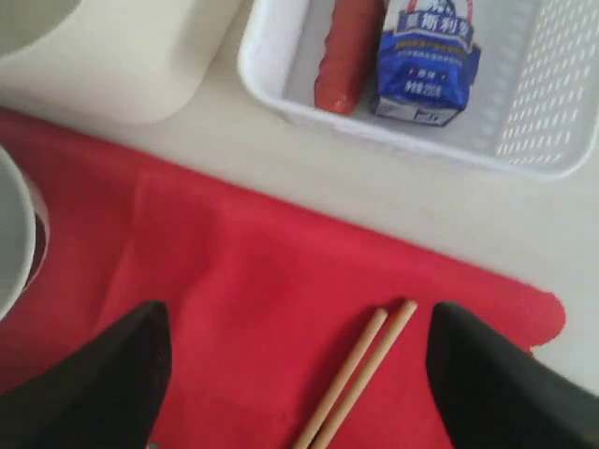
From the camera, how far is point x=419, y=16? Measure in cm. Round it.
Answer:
Somewhere near 23 centimetres.
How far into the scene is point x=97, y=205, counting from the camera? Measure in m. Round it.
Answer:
That's 0.28 metres.
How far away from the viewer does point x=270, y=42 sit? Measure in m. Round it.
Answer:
0.22 metres from the camera.
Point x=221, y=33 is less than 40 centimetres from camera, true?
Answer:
Yes.
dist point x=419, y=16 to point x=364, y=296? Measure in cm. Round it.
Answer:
I'd say 15 centimetres.
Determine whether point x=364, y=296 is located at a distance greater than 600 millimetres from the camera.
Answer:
No.
